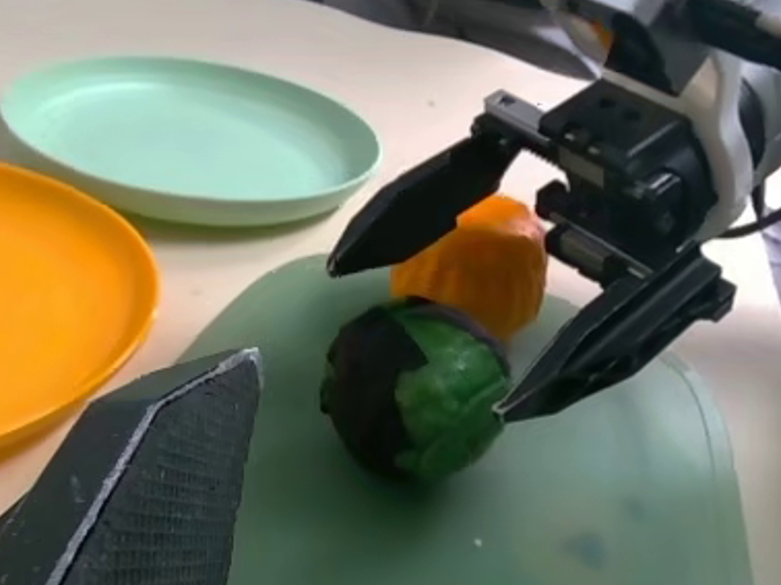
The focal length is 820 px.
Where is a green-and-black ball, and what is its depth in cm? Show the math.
Position in the image: (418, 377)
Endpoints: (398, 478), (431, 303)
Apparent size = sqrt((431 - 398)**2 + (478 - 303)**2) = 178 px
True size ~ 5.5 cm
Depth = focal length * true size / apparent size = 820 * 5.5 / 178 = 25.3 cm
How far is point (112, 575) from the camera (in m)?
0.063
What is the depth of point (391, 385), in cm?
23.6
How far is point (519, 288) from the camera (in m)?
0.325
